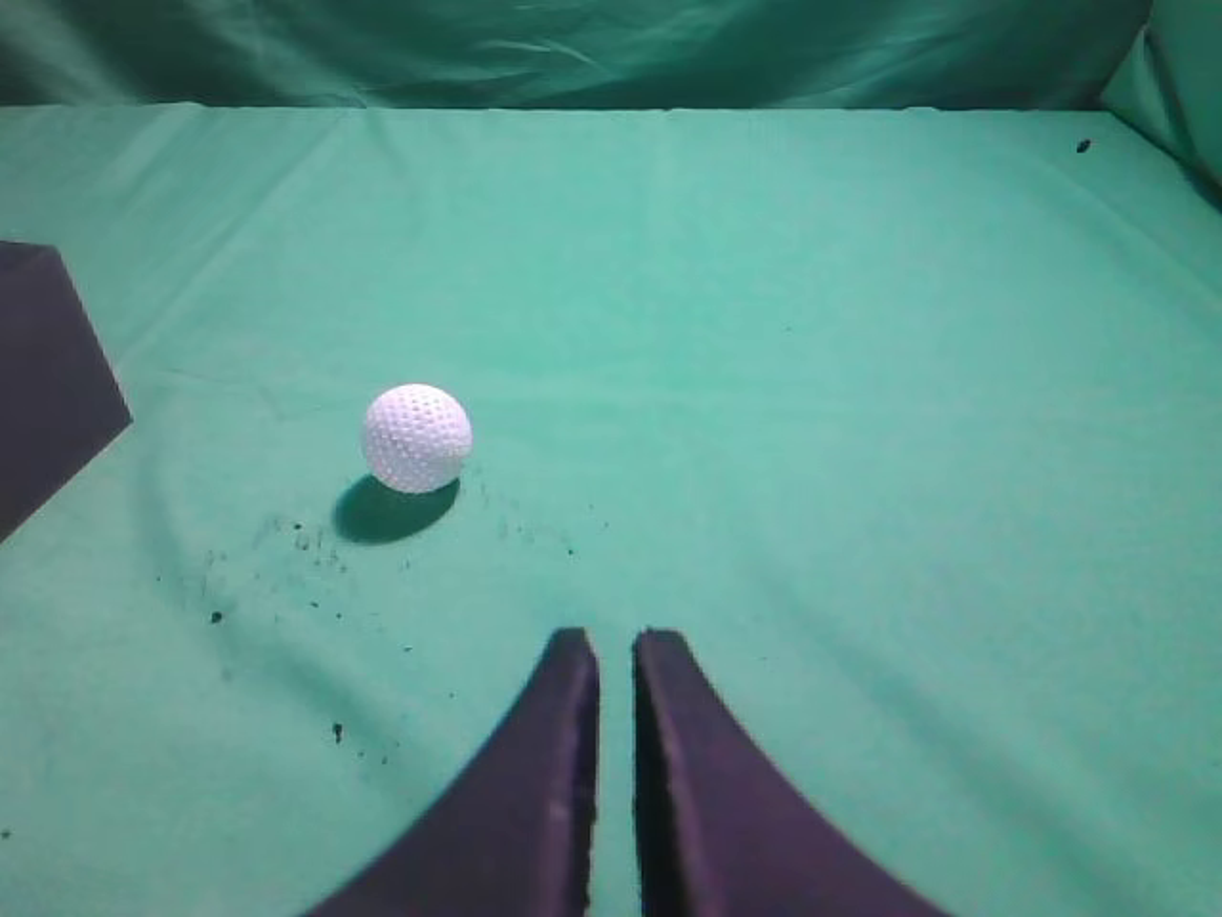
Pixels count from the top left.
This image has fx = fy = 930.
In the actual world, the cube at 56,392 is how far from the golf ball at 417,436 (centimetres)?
Roughly 14.3 centimetres.

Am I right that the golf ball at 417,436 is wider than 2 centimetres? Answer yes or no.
Yes.

